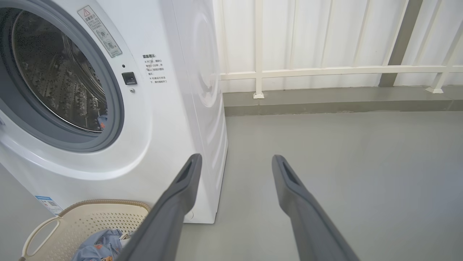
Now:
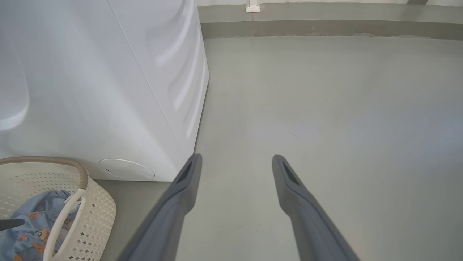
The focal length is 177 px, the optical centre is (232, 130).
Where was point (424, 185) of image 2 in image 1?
[400, 227]
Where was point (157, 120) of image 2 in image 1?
[205, 174]
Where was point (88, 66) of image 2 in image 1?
[186, 144]
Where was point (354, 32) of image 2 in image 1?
[338, 110]
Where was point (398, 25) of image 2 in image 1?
[371, 104]
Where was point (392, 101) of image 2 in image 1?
[371, 162]
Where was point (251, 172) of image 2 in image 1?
[264, 217]
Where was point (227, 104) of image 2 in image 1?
[243, 166]
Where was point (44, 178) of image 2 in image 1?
[109, 217]
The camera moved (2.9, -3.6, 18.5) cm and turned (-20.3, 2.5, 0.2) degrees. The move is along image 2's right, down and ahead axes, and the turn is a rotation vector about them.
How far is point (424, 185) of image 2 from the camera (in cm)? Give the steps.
Same point in image 1: (400, 227)
Lens distortion: too large to triangulate
Estimated depth ≈ 35.9 cm
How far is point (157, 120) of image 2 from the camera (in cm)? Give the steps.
Same point in image 1: (205, 174)
Lens distortion: small
Corrected for the turn = (205, 174) rotated by (20.3, -2.5, -0.2) degrees = (198, 111)
Shift in x = 198 − 157 = 41 px
Pixels from centre = 198 − 232 = -34 px
Depth = (focal length × move right − pixels from centre × move ahead) / shift = (177 × 2.9 − (-34) × 18.5) / 41 = (513.3 − (-629)) / 41 = 1142.3 / 41 = 27.9 cm
